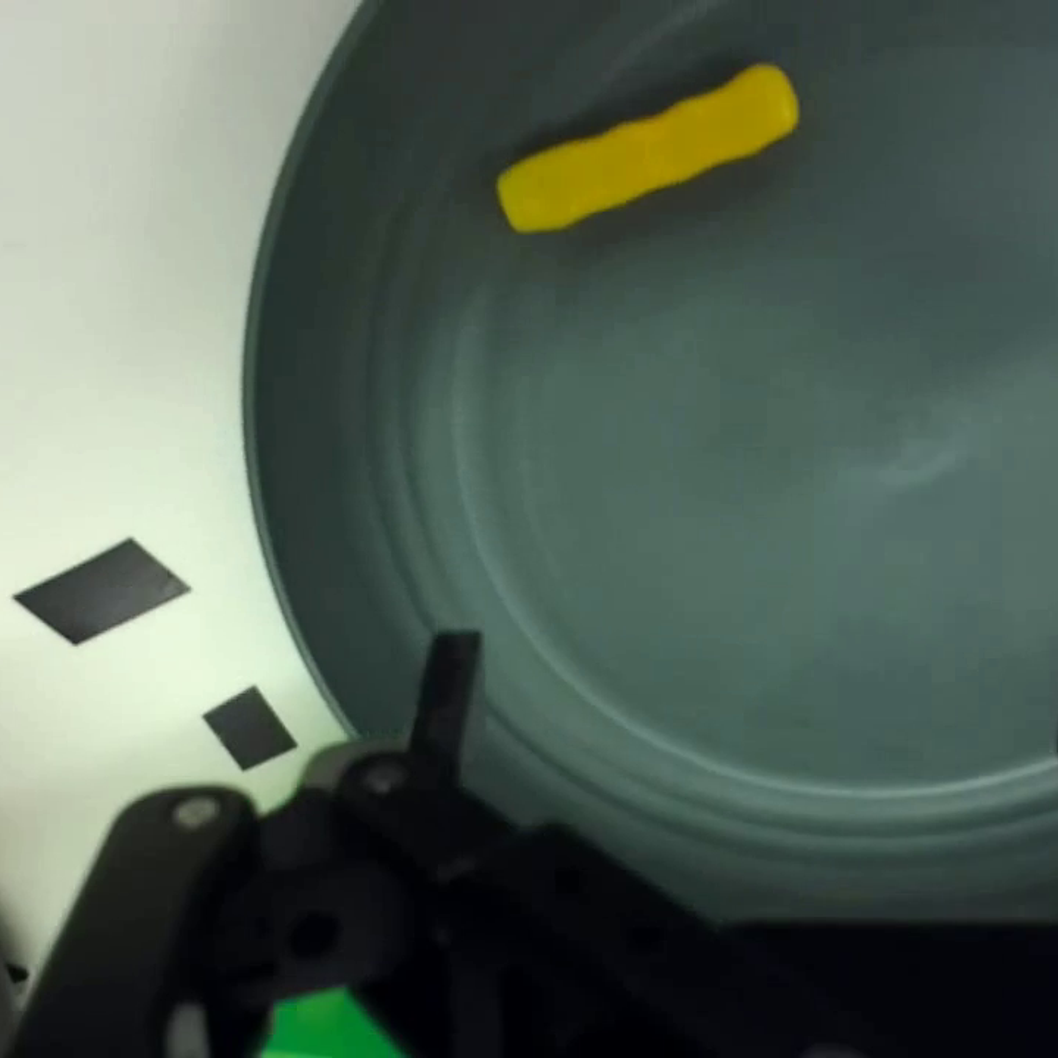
How long would the yellow stick at (650, 147) be if I held it up to a ruler (millimetres)? -> 54 mm
Estimate the distance that separates the yellow stick at (650, 147) and the grey pan at (936, 366). Answer in millimetres. -> 73 mm
width of the yellow stick at (650, 147) (millimetres)? -> 12 mm
